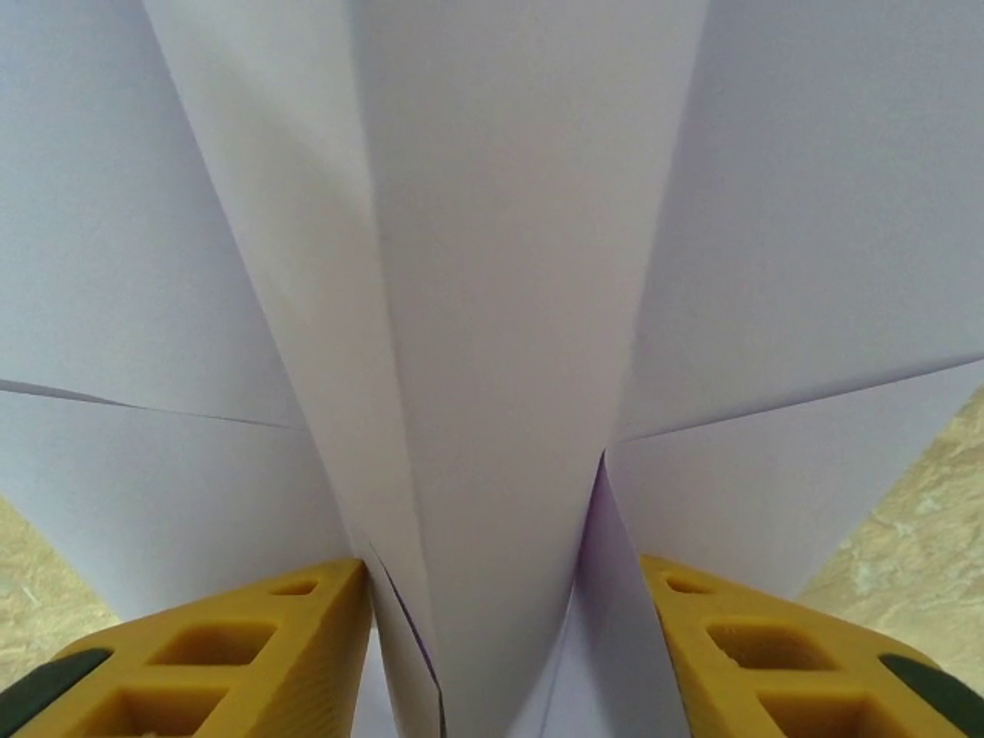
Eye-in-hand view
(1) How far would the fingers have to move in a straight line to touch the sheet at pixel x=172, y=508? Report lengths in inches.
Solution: 2.0
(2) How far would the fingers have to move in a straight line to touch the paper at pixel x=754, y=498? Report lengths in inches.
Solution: 1.6
